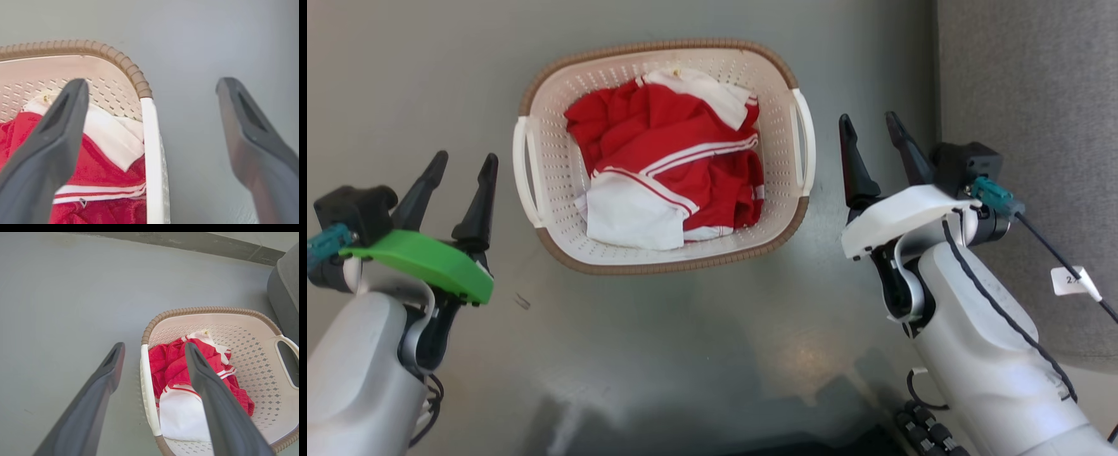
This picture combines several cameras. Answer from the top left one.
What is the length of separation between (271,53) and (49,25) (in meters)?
0.290

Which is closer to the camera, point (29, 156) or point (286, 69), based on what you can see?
point (29, 156)

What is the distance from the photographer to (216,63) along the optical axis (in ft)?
1.188

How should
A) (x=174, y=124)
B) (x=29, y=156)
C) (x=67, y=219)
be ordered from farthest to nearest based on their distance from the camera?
(x=174, y=124) → (x=67, y=219) → (x=29, y=156)

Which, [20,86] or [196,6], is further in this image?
[196,6]

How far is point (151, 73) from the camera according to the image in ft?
1.237

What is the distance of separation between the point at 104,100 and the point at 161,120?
0.238 feet

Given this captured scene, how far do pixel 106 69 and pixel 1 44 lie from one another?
0.865 feet

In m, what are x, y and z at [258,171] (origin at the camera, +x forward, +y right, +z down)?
(0.080, 0.025, 0.014)

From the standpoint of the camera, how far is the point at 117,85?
0.906ft

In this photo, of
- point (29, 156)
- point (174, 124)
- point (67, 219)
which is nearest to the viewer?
point (29, 156)

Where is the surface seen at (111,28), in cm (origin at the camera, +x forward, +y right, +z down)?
(41.1, -4.9, -10.8)

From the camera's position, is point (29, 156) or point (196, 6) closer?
point (29, 156)

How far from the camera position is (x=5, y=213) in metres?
0.065

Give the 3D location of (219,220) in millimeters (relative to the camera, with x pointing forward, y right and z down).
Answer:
(317, 64, 97)

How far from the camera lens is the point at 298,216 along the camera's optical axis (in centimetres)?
6.7

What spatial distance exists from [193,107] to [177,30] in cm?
10.0

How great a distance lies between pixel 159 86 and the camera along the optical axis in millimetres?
370

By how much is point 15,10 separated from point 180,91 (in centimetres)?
28.2

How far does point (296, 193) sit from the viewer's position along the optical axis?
7.1cm

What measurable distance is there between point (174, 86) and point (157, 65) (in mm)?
34

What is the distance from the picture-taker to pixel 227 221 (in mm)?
315

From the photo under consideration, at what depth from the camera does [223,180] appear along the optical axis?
1.067 ft
